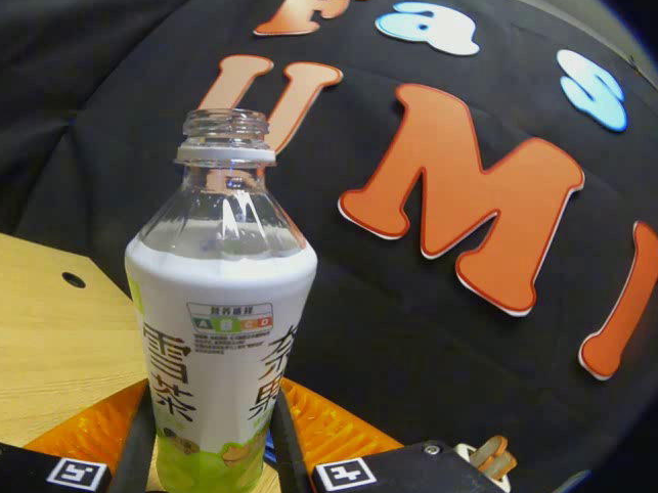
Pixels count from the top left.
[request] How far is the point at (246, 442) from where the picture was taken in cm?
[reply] 10.3 centimetres
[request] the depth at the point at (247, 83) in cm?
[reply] 59.2 centimetres
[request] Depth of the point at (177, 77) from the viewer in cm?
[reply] 62.2 centimetres
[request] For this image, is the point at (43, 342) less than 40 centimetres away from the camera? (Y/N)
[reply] Y
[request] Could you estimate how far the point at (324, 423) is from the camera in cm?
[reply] 10.6 centimetres
